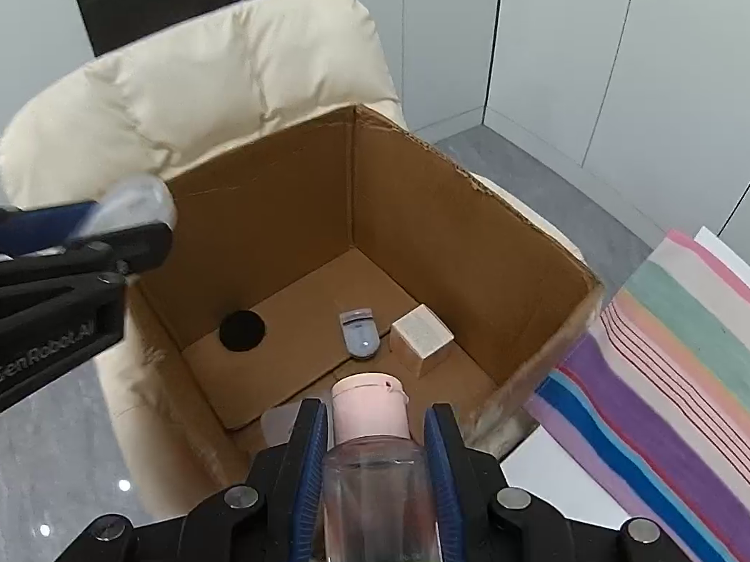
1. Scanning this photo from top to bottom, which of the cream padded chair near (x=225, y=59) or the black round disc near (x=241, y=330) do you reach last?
The black round disc
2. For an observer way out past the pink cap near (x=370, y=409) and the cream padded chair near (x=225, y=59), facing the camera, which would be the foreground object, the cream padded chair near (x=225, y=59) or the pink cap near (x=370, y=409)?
The cream padded chair
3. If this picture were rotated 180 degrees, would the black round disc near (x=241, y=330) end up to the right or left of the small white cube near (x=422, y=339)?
Right
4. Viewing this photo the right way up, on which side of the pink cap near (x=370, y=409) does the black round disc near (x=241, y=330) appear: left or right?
Left
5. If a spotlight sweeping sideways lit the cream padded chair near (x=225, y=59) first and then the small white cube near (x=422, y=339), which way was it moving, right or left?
Right
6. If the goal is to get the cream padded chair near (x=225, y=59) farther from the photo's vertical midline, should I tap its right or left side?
Right
